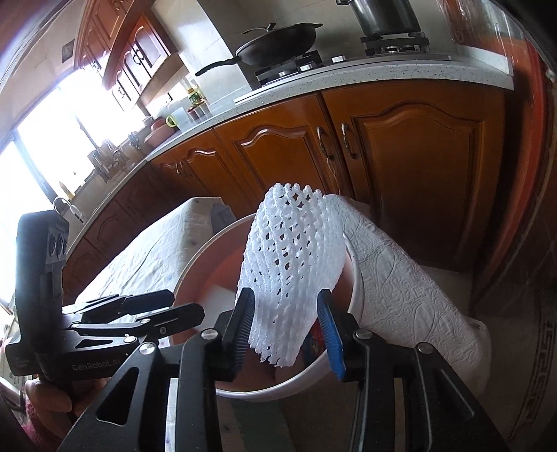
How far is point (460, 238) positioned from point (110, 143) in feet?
7.671

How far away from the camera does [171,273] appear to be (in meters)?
0.296

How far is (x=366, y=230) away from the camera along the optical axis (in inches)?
18.84

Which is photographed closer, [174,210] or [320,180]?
[174,210]

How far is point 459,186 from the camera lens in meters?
0.413

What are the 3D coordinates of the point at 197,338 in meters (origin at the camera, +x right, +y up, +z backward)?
(-0.033, -0.039, -0.073)

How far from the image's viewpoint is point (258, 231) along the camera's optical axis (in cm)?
15.4

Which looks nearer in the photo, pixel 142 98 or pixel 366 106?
pixel 366 106

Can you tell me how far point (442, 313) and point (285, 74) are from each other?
0.884 m

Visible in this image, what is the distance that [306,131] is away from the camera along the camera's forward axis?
0.553 meters

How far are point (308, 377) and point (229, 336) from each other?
0.244 feet

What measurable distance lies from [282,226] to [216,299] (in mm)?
173

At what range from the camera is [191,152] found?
3.006 feet

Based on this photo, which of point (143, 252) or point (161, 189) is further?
point (161, 189)

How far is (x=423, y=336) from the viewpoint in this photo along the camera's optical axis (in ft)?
0.905

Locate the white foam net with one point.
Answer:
(296, 268)

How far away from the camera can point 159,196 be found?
1.384 m

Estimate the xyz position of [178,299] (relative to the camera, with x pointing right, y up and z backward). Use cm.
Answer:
(-12.1, -7.1, -22.1)
